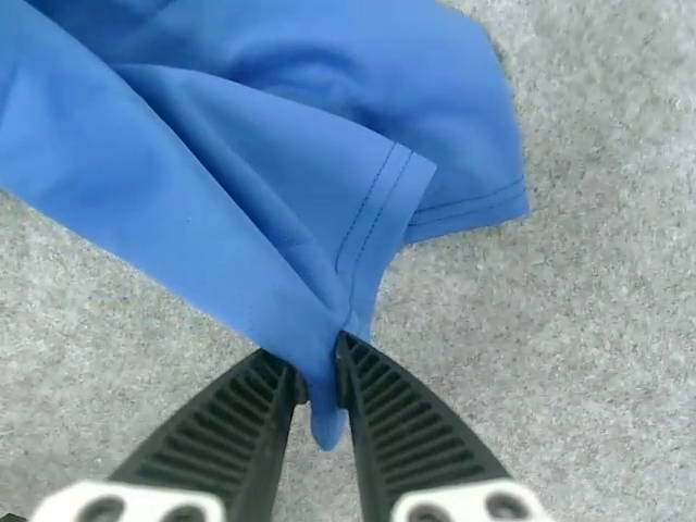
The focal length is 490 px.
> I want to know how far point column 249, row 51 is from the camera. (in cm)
Approximately 19.9 cm
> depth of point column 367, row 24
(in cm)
Approximately 20.2 cm
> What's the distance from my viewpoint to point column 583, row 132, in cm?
Approximately 25.1 cm
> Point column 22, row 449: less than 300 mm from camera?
Yes
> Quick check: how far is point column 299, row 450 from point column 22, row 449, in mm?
Approximately 133 mm
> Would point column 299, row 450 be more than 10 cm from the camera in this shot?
Yes
